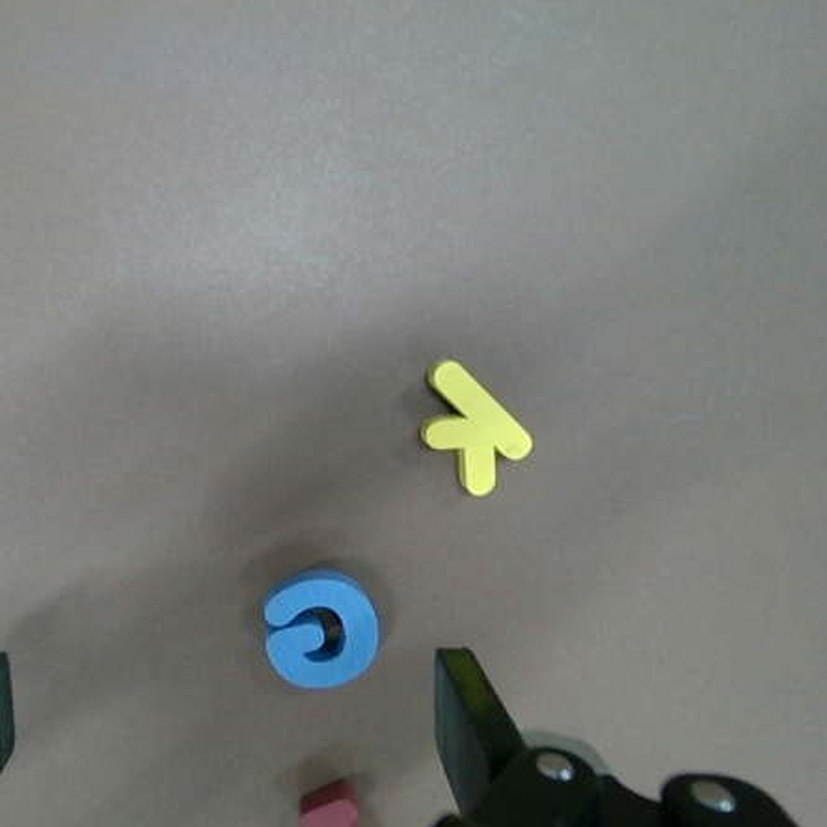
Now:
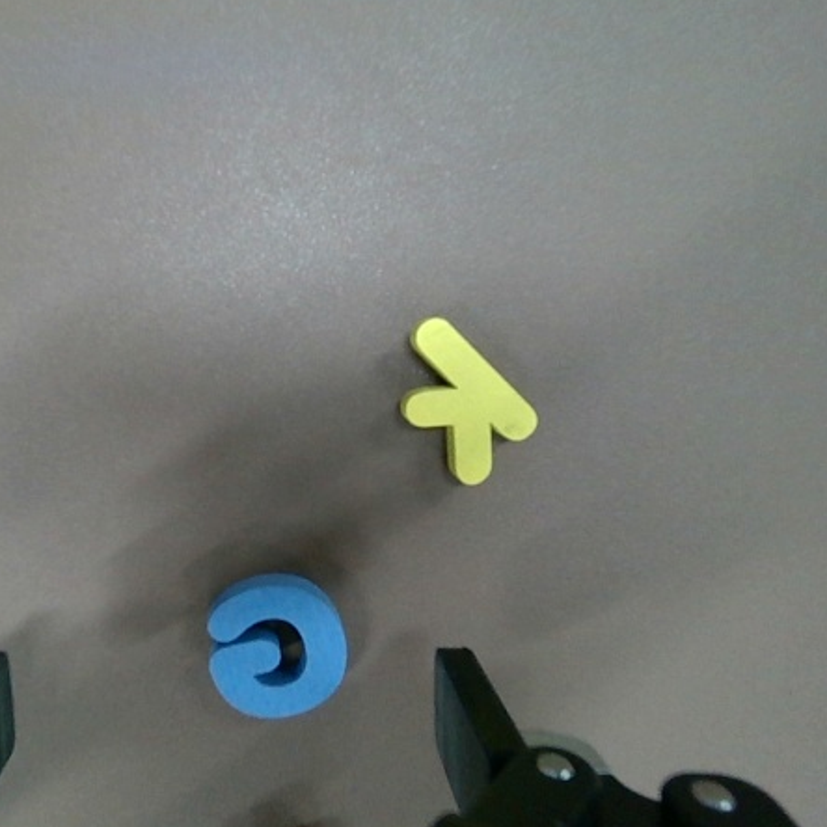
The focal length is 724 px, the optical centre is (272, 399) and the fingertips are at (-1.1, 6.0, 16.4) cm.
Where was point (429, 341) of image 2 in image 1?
[444, 380]
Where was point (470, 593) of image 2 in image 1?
[478, 584]
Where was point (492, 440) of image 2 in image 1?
[496, 459]
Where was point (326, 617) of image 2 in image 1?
[362, 605]
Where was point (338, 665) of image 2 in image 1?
[371, 645]
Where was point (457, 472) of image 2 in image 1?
[467, 485]
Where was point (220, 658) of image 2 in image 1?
[275, 639]
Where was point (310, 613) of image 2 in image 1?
[349, 601]
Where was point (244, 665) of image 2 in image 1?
[295, 645]
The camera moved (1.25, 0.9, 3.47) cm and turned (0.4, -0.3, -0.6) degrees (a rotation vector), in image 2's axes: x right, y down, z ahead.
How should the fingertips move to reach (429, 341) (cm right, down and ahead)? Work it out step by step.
Match in image 1: (444, 380)
Lens distortion: small
With the camera's turn undone = (444, 380) rotated by (-0.4, 0.3, 0.6) degrees = (448, 387)
Shift in y = 387 - 341 = 46 px
Pixels from centre = 387 - 399 = -12 px
Depth = (focal length × move down - pixels from centre × move ahead) / shift = (724 × 0.9 - (-12) × 3.47) / 46 = (651.6 - (-41.64)) / 46 = 693.24 / 46 = 15.1 cm
Right of the camera = (x - centre x) × depth / focal length = (429 - 272) × 15.1 / 724 = 3.3 cm
Down from the camera = (y - centre y) × depth / focal length = (341 - 399) × 15.1 / 724 = -1.2 cm
Offset = (right, down, depth) - fingertips = (3.3, -1.2, 15.1) - (-1.1, 6.0, 16.4) = (4.4, -7.2, -1.3) cm
Between the fingers? no
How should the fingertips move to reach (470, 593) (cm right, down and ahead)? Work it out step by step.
Match in image 1: (478, 584)
Lens distortion: small
With the camera's turn undone = (478, 584) rotated by (-0.4, 0.3, 0.6) degrees = (481, 592)
Shift in x = 481 - 470 = 11 px
Pixels from centre = 481 - 272 = 209 px
Depth = (focal length × move right - pixels from centre × move ahead) / shift = (724 × 1.25 - 209 × 3.47) / 11 = (905 - 725.23) / 11 = 179.77 / 11 = 16.3 cm
Right of the camera = (x - centre x) × depth / focal length = (470 - 272) × 16.3 / 724 = 4.5 cm
Down from the camera = (y - centre y) × depth / focal length = (593 - 399) × 16.3 / 724 = 4.4 cm
Offset = (right, down, depth) - fingertips = (4.5, 4.4, 16.3) - (-1.1, 6.0, 16.4) = (5.6, -1.6, -0.1) cm
Between the fingers? no
